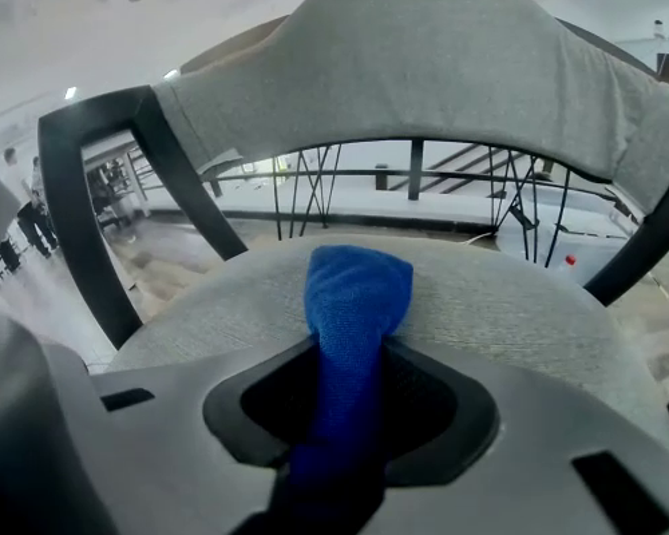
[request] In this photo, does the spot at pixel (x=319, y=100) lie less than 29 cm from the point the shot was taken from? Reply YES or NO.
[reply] YES
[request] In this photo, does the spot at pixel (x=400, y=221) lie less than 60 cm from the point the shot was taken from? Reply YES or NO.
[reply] NO
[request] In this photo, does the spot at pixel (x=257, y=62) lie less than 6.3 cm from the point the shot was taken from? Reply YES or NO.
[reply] NO
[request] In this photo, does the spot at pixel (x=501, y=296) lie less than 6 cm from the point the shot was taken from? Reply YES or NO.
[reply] NO
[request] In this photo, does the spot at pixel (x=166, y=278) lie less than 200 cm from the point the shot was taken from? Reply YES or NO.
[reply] YES
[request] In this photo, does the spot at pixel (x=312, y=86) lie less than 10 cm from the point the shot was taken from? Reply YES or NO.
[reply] NO
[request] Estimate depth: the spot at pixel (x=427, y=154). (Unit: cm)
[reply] 187
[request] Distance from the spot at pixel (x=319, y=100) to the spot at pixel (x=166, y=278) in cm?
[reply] 116
